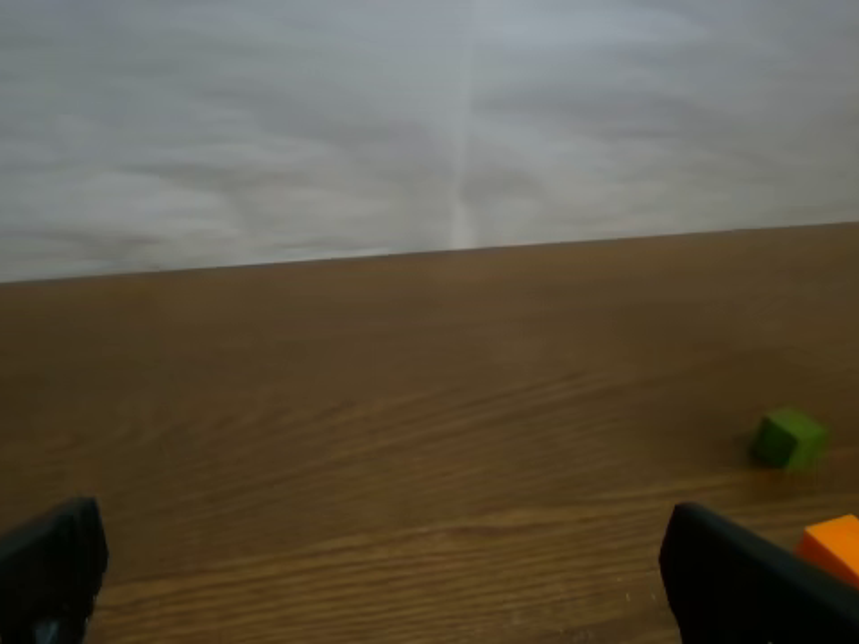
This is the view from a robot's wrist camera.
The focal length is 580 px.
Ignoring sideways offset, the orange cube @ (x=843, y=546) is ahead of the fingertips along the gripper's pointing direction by 10.4cm.
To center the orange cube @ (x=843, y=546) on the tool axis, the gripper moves 17.8cm to the right and 10.5cm down.
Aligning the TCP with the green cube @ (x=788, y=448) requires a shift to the right.
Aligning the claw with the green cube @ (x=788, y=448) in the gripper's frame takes 24.6cm to the right and 15.9cm down.
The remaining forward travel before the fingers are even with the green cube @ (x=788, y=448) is 23.6cm.
